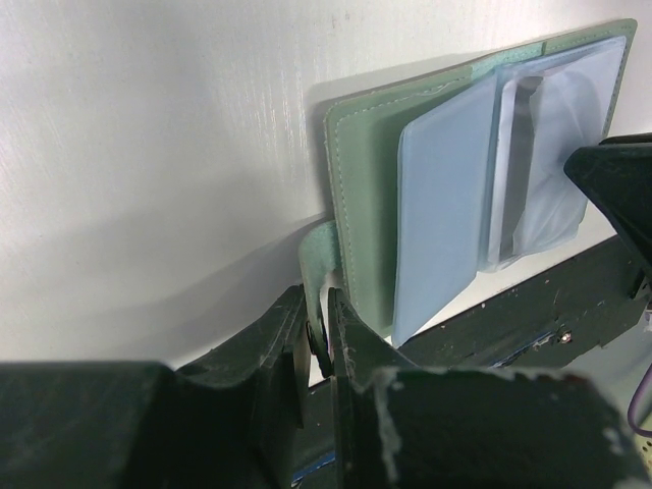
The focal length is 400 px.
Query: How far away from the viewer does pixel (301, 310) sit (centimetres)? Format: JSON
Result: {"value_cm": 12.3}
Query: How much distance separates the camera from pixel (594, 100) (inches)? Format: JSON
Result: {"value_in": 6.7}
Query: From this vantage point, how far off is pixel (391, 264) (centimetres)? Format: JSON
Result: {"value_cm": 15.4}
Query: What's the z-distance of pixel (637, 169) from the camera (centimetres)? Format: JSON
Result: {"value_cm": 14.4}
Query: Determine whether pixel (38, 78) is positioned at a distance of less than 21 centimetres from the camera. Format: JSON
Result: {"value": true}
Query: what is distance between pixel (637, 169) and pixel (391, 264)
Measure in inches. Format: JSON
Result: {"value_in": 3.8}
